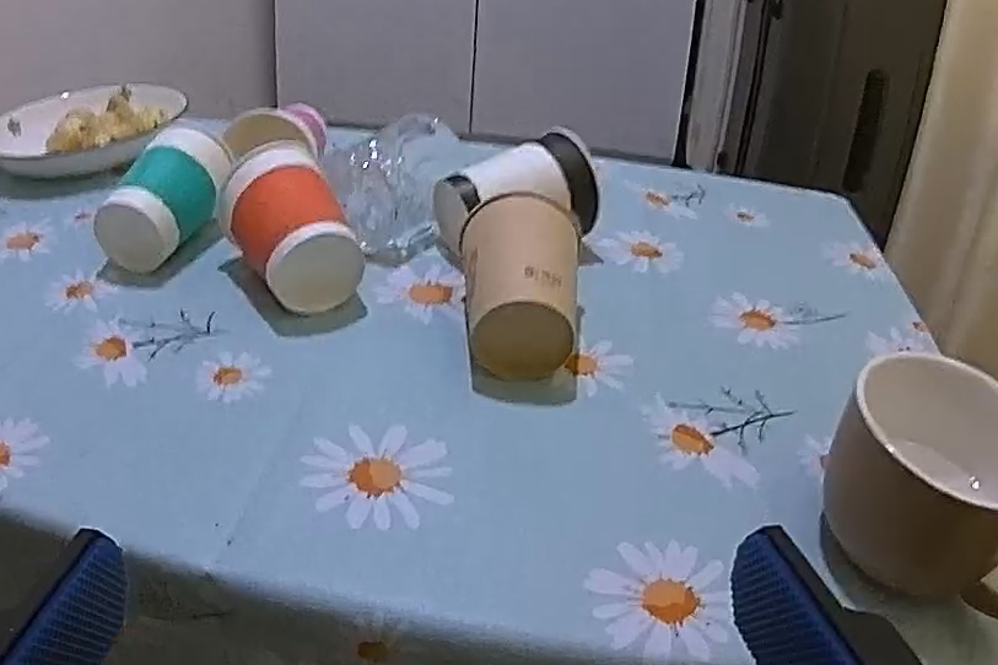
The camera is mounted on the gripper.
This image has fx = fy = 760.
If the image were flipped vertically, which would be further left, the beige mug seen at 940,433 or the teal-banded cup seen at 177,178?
the teal-banded cup
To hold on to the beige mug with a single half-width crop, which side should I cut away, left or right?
left
